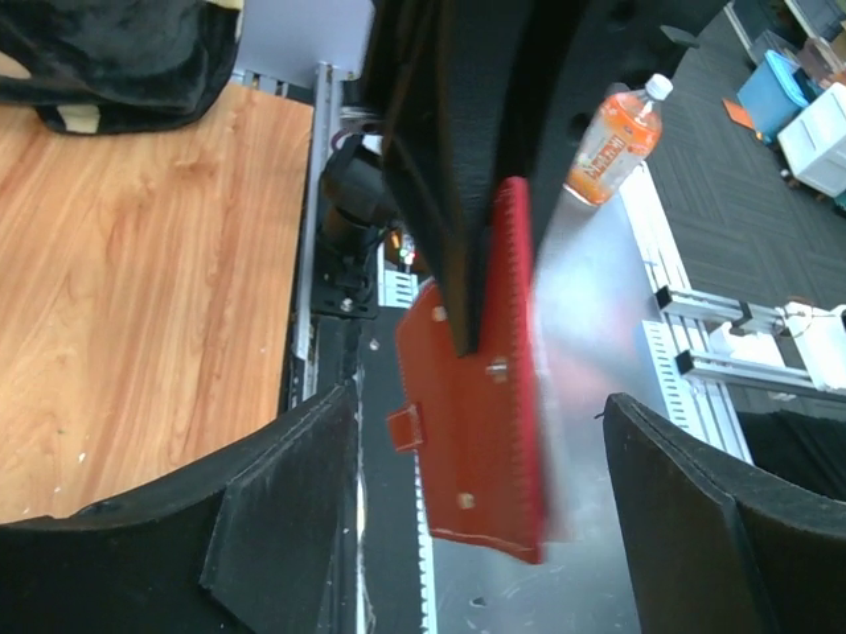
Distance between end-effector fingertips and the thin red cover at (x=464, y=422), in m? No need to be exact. Close to 0.04 meters.
